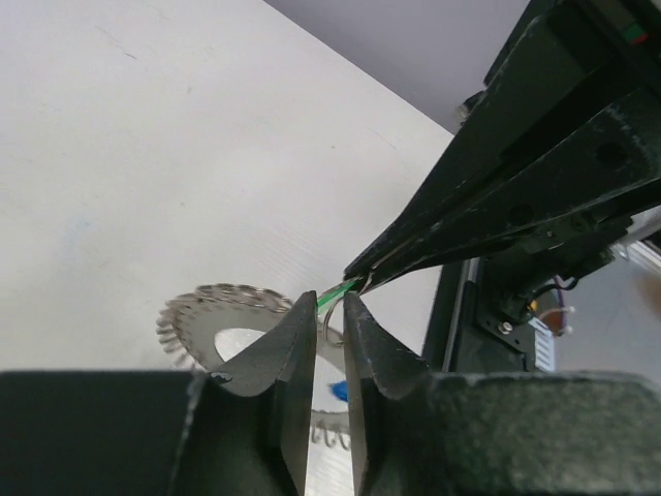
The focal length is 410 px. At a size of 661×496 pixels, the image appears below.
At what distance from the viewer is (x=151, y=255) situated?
1.050 ft

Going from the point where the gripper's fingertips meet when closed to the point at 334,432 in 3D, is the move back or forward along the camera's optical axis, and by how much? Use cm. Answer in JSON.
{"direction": "forward", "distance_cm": 15.9}

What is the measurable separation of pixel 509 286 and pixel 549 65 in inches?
15.67

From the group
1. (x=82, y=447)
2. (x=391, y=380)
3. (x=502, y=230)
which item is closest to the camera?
(x=82, y=447)

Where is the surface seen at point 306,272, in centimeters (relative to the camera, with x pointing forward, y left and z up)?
(38.1, 2.5, -1.7)

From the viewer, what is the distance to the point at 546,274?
437mm

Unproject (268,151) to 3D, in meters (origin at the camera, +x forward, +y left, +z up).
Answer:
(0.448, 0.071, 0.114)

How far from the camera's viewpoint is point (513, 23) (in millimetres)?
599

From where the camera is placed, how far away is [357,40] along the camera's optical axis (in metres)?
0.686

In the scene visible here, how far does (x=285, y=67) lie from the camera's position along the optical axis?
0.556m

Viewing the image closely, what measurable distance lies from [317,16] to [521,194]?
2.217ft

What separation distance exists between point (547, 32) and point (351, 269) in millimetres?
110

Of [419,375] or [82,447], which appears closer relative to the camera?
[82,447]

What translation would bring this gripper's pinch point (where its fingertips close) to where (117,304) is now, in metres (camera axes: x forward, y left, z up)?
(0.139, 0.153, -0.019)

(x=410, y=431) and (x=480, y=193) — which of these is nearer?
(x=410, y=431)

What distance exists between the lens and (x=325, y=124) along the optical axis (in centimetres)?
52.3

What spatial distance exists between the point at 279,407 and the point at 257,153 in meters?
0.409

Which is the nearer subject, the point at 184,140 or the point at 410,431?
the point at 410,431

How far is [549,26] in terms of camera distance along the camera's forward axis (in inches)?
4.24

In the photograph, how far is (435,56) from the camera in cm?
66.3

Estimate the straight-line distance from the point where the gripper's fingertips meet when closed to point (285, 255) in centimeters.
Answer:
23.5

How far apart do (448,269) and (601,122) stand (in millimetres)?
382

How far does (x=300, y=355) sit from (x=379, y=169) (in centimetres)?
45.7

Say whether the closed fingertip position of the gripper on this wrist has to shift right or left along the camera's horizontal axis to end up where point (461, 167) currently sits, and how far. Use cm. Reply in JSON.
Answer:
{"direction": "right", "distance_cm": 4.7}

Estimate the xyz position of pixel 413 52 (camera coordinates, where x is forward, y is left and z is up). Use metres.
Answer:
(0.670, -0.135, 0.336)

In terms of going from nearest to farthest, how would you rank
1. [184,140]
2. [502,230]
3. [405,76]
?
1. [502,230]
2. [184,140]
3. [405,76]

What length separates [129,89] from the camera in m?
0.407
